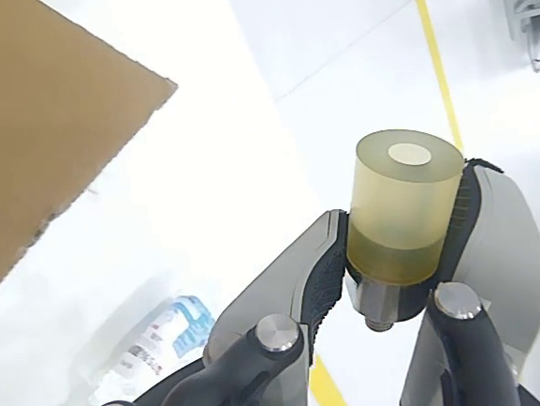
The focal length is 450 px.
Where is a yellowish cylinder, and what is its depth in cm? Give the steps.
Location: (405, 213)
Opposite edges: (395, 287), (413, 132)
Apparent size = sqrt((413 - 395)^2 + (287 - 132)^2) = 156 px
True size ≈ 3.7 cm
Distance = focal length * true size / apparent size = 450 * 3.7 / 156 = 10.7 cm
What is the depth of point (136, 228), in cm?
42.2
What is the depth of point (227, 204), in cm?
50.1
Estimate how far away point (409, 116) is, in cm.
209.2
